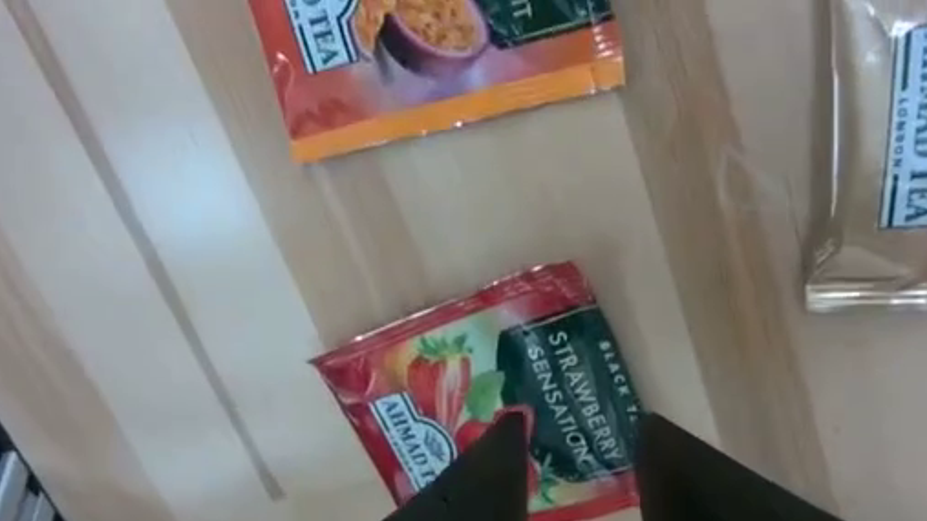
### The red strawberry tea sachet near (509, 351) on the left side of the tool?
Yes

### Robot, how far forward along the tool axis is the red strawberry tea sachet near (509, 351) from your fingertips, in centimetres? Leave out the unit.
3.3

